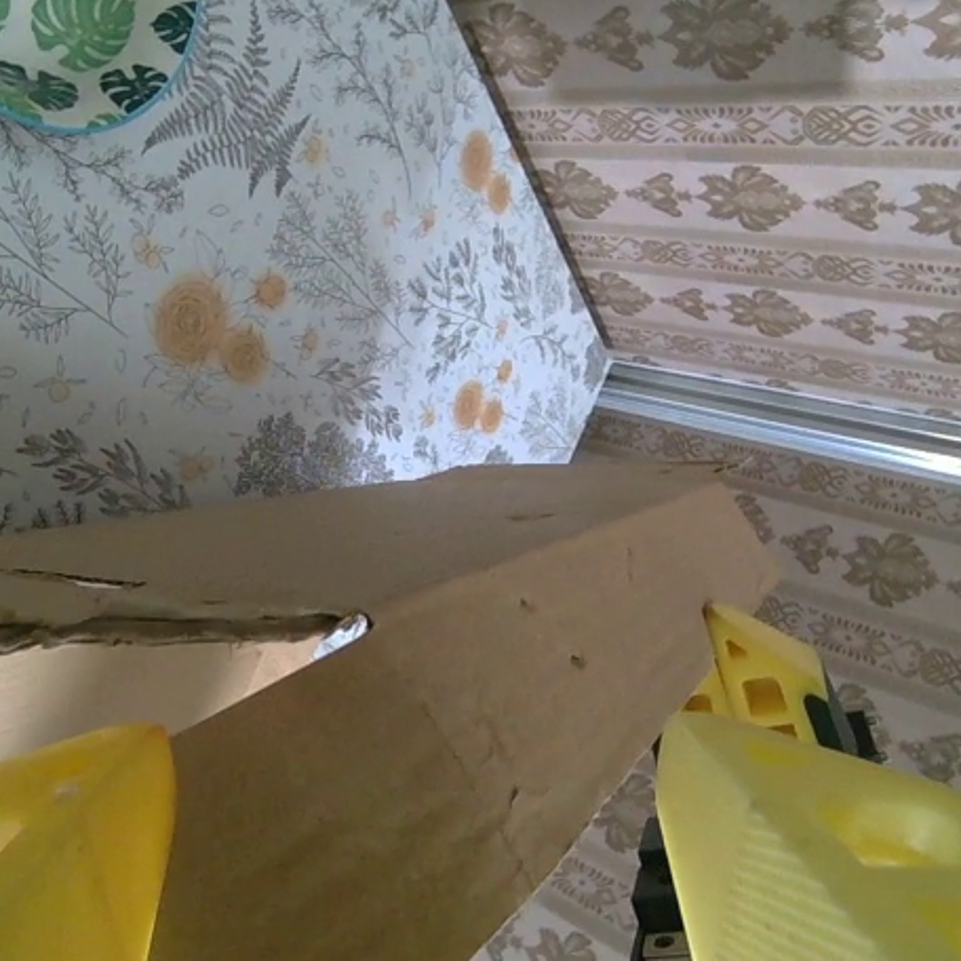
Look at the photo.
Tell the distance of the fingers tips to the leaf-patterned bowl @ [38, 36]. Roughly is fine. 32 cm.
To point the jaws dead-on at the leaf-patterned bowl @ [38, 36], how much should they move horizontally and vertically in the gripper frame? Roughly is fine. 14 cm to the left, then 8 cm up.
